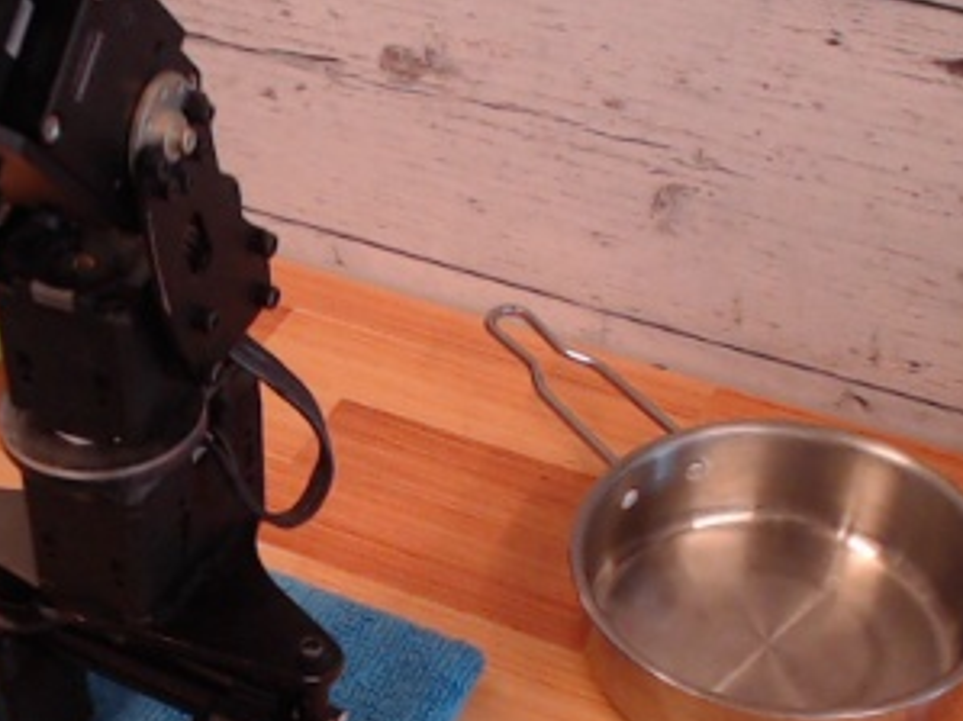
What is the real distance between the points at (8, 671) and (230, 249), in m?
0.123
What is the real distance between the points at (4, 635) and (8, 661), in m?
0.009
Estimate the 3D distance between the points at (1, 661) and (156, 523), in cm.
6.8
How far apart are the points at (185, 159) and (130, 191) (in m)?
0.014
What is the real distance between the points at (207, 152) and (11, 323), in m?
0.050
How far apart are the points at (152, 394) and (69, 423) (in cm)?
1.8
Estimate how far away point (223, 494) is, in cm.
39.8
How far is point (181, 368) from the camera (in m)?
0.357
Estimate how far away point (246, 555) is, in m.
0.408
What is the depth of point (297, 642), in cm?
39.0
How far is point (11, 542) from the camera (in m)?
0.411
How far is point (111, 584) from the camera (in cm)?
38.6
